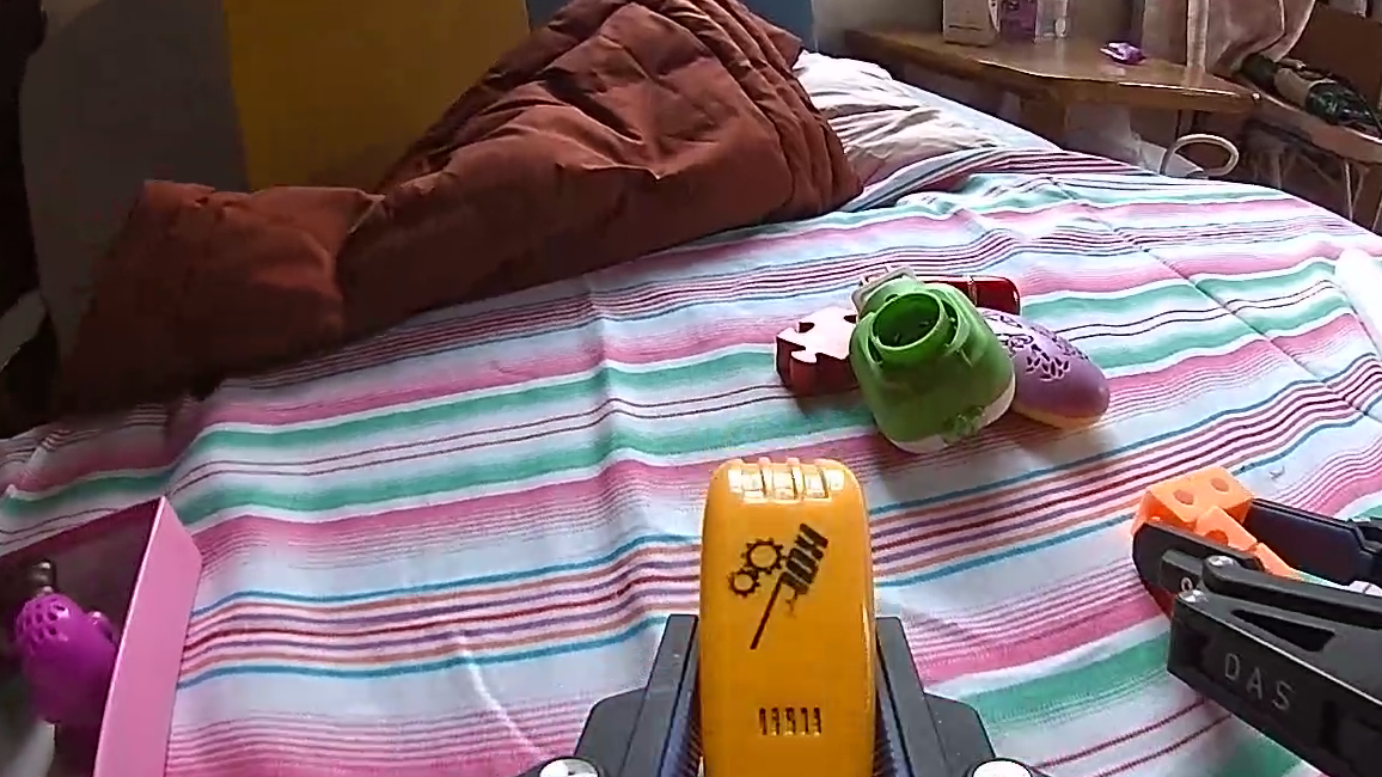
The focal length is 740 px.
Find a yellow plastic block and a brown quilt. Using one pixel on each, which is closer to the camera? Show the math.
Yellow plastic block: at (788, 728), depth ≈ 9.4 cm
Brown quilt: at (655, 118), depth ≈ 41.6 cm
Compare the depths: 9.4 < 41.6
Answer: yellow plastic block
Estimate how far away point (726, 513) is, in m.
0.109
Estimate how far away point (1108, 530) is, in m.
0.224
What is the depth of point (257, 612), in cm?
18.5
